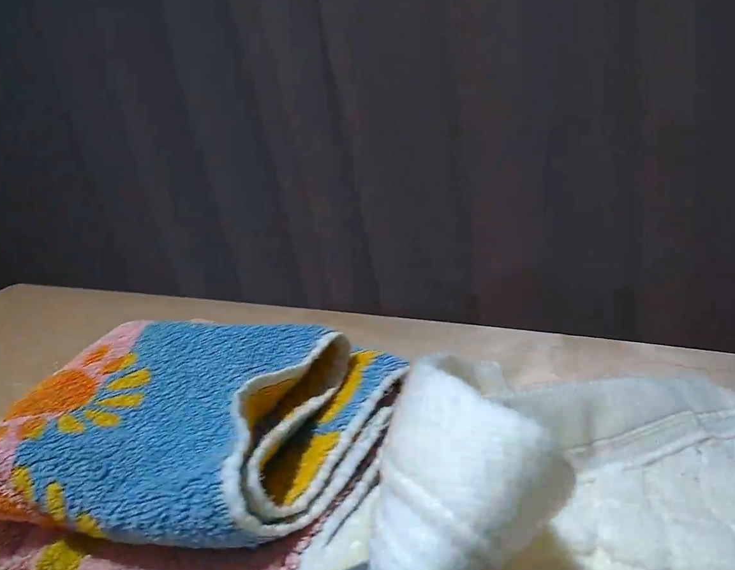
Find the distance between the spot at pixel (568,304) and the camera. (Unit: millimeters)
around 955 mm
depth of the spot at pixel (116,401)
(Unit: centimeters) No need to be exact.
around 28 cm
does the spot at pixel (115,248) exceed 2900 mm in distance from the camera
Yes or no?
no
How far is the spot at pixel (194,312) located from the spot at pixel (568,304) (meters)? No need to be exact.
around 0.63 m
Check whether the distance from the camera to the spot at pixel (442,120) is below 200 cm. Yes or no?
yes
